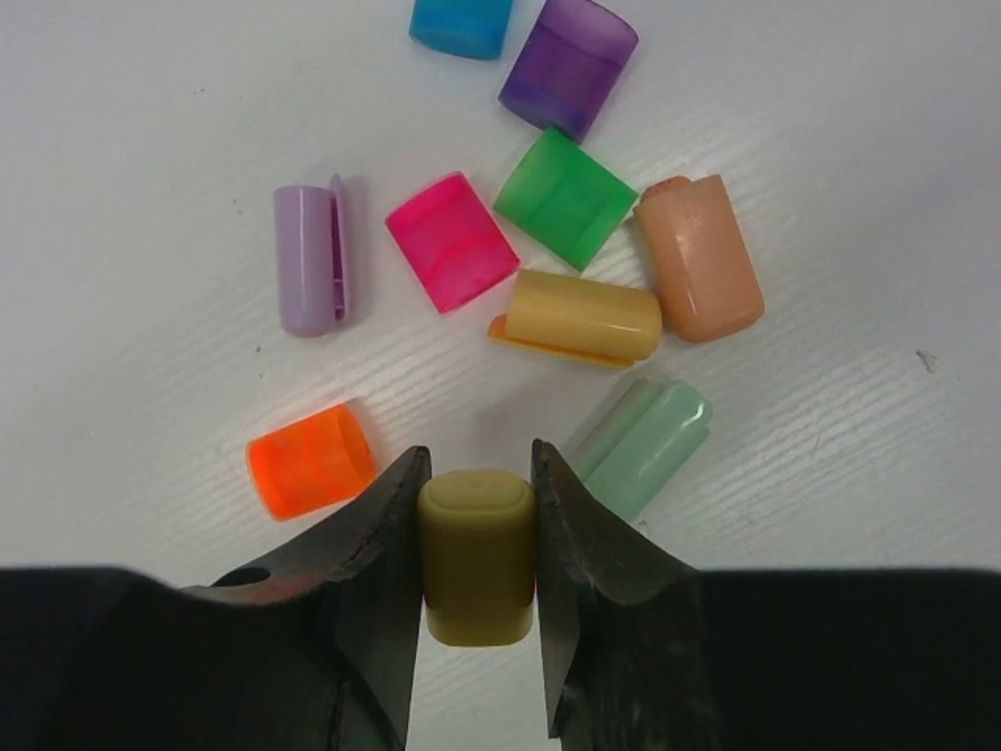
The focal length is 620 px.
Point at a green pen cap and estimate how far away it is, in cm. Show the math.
Location: (560, 196)
Endpoints: (518, 165), (610, 231)
Size in the image = √((610 − 518)² + (231 − 165)²) = 113 px
Physical size ≈ 3.0 cm
Depth = focal length × physical size ÷ size in the image = 620 × 3.0 ÷ 113 = 16.5 cm
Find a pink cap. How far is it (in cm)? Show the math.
Location: (446, 233)
Endpoints: (421, 193), (482, 291)
Size in the image = √((482 − 421)² + (291 − 193)²) = 115 px
Physical size ≈ 3.1 cm
Depth = focal length × physical size ÷ size in the image = 620 × 3.1 ÷ 115 = 16.7 cm
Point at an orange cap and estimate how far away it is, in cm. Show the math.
Location: (310, 465)
Endpoints: (257, 488), (366, 442)
Size in the image = √((366 − 257)² + (488 − 442)²) = 118 px
Physical size ≈ 3.3 cm
Depth = focal length × physical size ÷ size in the image = 620 × 3.3 ÷ 118 = 17.3 cm
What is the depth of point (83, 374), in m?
0.191
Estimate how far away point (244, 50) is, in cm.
17.9
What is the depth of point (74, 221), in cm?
18.7
